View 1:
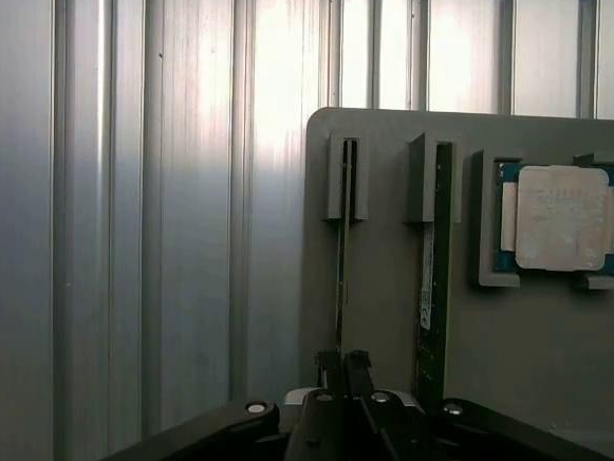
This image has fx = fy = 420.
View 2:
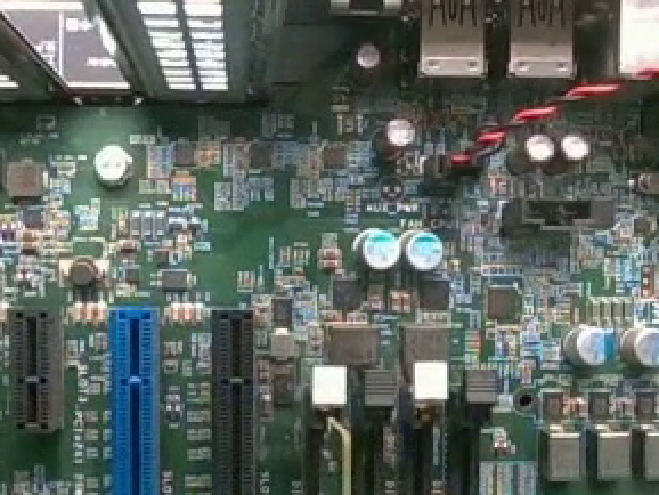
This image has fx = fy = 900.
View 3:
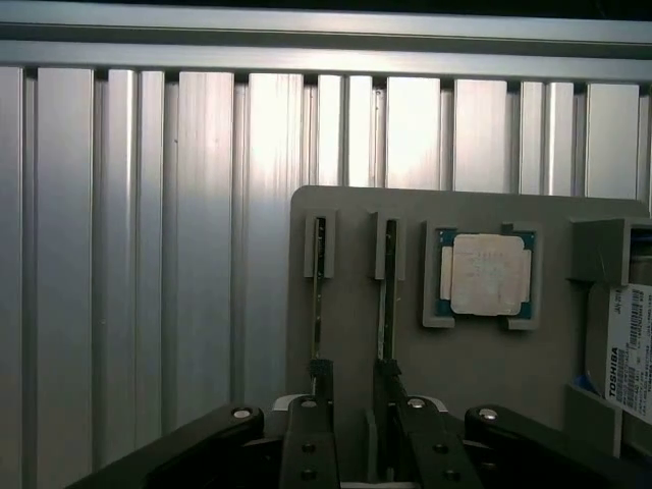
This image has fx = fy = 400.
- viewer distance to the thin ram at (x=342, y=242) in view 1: 6.7 inches
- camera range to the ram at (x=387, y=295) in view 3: 8.1 inches
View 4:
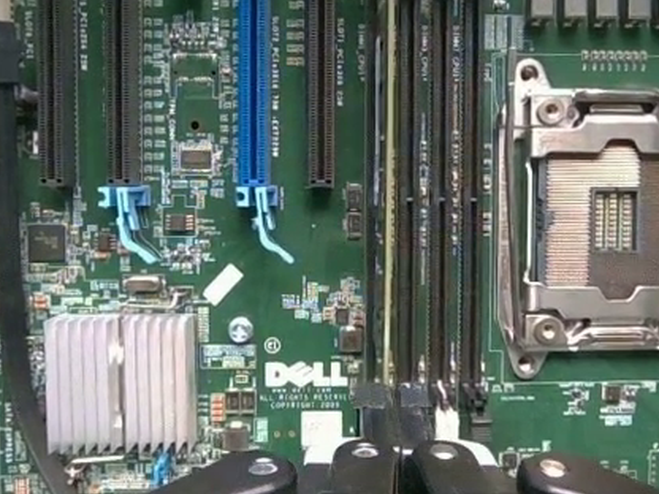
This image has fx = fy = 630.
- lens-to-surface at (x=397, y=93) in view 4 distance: 7.7 inches
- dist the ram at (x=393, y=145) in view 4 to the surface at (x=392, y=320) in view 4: 2.2 inches
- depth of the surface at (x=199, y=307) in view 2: 7.5 inches
